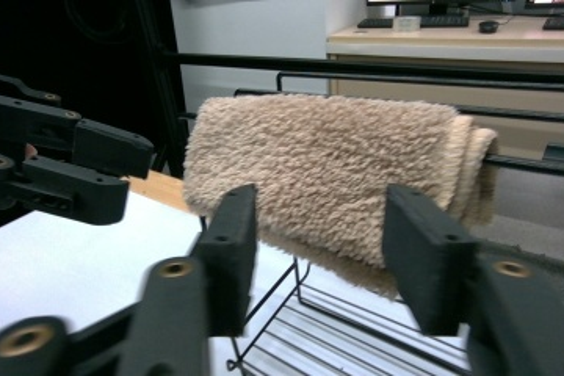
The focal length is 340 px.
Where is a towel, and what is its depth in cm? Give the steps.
Location: (328, 171)
Edges: (314, 263), (386, 101)
Size in pixels = sqrt((386 - 314)^2 + (263 - 101)^2) = 177 px
Physical size: about 6.9 cm
Depth = focal length * physical size / size in pixels = 340 * 6.9 / 177 = 13.3 cm
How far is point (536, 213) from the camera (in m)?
1.469
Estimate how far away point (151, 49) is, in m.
1.456
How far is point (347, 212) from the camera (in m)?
0.126
